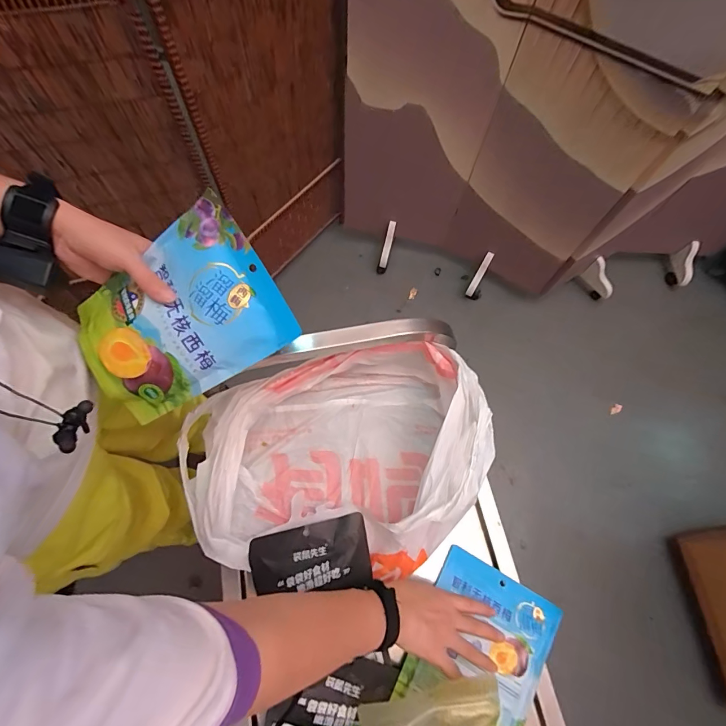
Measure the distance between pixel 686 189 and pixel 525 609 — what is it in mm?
1558

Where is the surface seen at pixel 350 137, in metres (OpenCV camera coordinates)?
(-0.045, -0.799, 1.331)

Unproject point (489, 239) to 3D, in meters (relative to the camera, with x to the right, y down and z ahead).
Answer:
(0.481, -0.470, 1.425)

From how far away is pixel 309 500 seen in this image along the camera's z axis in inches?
22.00

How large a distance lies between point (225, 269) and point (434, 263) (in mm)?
1395

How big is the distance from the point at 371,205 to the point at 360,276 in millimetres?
287

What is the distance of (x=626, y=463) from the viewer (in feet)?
4.68

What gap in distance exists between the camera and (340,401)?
61.5 centimetres

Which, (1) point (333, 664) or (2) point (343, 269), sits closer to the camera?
(1) point (333, 664)

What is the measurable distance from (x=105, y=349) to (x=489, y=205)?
4.245 ft

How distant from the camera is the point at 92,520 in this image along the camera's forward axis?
0.43 meters

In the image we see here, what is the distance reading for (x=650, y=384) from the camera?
1.53 meters

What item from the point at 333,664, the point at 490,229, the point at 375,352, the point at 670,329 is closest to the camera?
the point at 333,664

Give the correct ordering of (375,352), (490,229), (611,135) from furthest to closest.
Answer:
(490,229)
(611,135)
(375,352)

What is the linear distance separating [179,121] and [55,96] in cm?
21.8

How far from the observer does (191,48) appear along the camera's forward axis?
0.75 metres

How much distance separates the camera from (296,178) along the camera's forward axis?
1223mm

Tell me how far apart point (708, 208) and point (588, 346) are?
0.63 m

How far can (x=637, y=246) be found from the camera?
1.56 meters

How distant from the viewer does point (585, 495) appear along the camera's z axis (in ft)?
4.59

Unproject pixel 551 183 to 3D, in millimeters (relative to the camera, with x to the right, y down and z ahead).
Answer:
(569, -540, 1133)

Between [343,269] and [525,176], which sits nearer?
[525,176]

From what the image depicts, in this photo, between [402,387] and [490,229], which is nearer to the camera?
[402,387]
